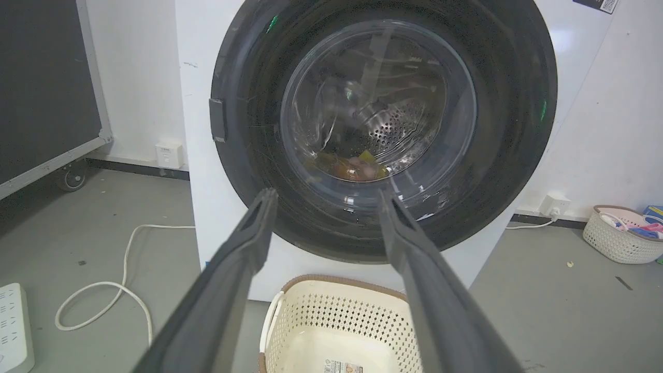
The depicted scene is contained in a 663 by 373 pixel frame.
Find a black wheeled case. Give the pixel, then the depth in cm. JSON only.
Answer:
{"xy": [46, 88], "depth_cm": 71.1}

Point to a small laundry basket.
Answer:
[621, 243]

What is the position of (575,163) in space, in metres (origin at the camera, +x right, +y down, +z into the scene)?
(1.032, -0.075, 1.013)

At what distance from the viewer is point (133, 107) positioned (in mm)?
953

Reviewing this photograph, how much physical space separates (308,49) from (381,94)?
13.8 cm

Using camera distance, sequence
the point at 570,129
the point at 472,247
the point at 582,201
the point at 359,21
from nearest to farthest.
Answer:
the point at 359,21 < the point at 472,247 < the point at 570,129 < the point at 582,201

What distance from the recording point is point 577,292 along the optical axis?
803 millimetres

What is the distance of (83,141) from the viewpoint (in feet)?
2.889

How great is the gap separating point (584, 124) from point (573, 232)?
1.687ft

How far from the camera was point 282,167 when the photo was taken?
43.3 cm

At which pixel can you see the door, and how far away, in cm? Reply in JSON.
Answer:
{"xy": [378, 103], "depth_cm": 42.9}

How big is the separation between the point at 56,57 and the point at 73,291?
0.691 meters

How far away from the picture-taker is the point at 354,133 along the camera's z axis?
0.456 meters

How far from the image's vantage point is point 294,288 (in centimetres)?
53.0

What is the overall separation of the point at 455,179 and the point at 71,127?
1.171 meters

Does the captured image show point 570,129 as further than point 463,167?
Yes

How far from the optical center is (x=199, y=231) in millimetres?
510

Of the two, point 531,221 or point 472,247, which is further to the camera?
point 531,221

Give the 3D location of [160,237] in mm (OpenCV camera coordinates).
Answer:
(-530, 178, 790)

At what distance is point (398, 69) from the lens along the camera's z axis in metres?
0.392
